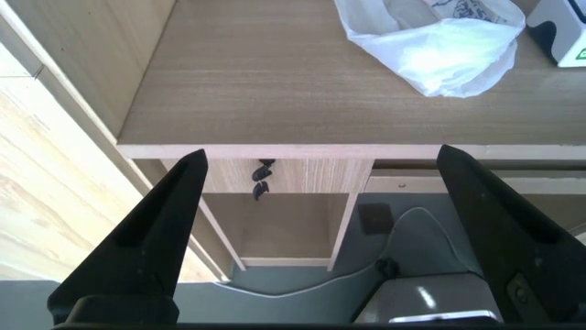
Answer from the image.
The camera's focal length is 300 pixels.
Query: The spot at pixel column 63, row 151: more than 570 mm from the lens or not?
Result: no
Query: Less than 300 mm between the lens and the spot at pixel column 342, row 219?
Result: no
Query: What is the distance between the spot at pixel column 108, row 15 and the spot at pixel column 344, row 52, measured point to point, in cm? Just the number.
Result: 31.5
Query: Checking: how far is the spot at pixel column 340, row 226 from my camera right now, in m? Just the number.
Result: 0.669
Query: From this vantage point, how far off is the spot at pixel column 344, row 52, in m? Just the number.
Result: 0.453
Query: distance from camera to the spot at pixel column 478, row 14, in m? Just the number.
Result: 0.427
